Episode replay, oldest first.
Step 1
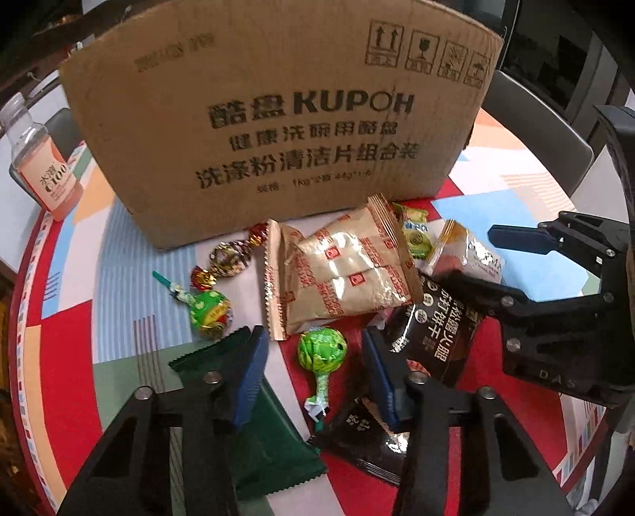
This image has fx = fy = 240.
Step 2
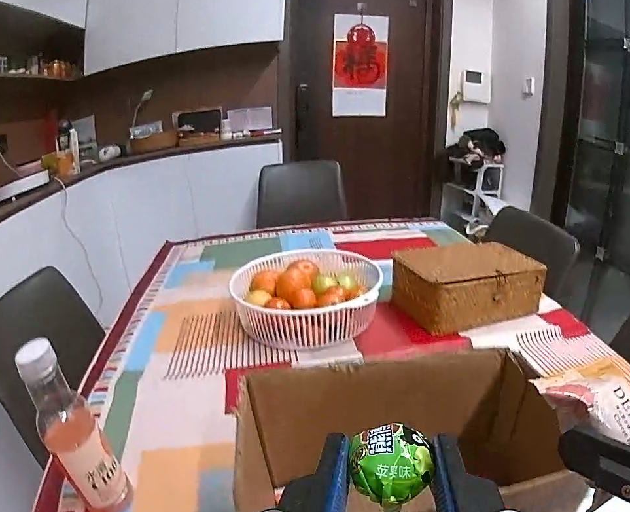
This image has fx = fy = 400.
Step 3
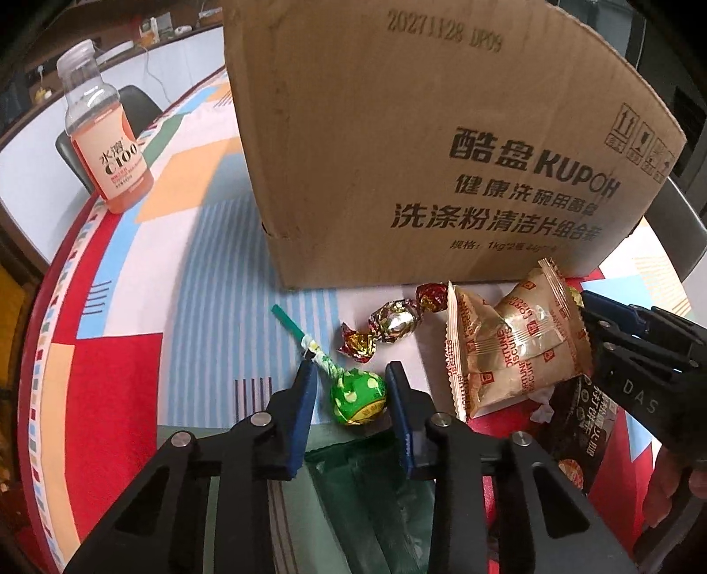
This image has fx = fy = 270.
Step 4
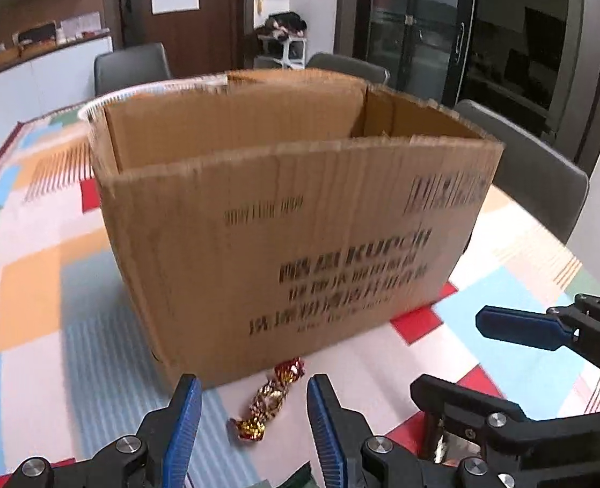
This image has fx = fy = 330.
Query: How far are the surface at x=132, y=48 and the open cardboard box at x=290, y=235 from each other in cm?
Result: 174.1 cm.
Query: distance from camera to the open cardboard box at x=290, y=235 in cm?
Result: 14.2 cm.
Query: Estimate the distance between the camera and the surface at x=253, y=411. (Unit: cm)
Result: 17.6 cm.
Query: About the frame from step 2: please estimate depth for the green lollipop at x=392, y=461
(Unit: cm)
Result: 9.4 cm.
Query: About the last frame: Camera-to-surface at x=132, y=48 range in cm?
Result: 130.7 cm.
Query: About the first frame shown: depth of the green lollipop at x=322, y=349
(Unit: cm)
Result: 11.1 cm.
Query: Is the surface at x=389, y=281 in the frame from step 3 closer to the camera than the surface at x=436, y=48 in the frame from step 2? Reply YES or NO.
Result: YES.
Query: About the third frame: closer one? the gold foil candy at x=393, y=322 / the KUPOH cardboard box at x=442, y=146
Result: The KUPOH cardboard box.
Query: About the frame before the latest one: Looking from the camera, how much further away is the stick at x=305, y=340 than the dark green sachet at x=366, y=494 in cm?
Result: 4.3 cm.
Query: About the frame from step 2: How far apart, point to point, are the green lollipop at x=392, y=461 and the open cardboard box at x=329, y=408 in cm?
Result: 23.5 cm.
